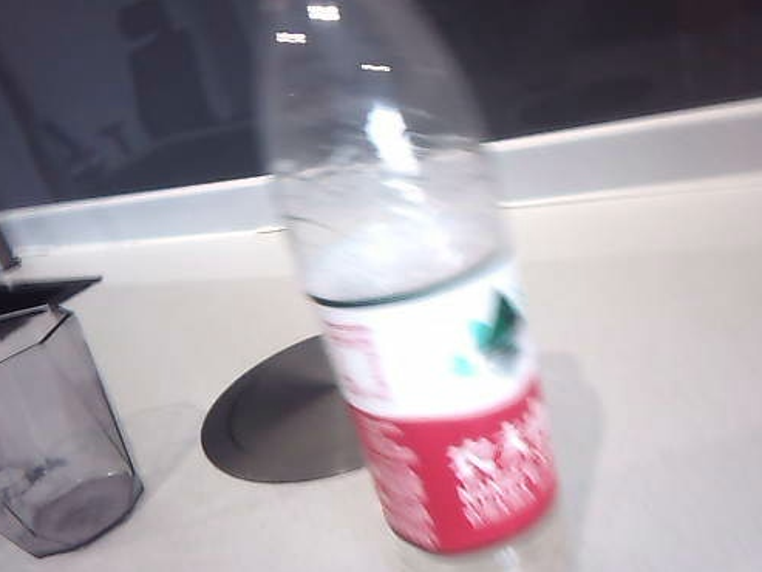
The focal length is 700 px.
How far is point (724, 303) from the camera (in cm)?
39.5
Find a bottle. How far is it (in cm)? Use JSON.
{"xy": [368, 121], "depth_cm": 16.5}
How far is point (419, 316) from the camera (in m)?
0.178
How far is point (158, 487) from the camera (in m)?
0.383
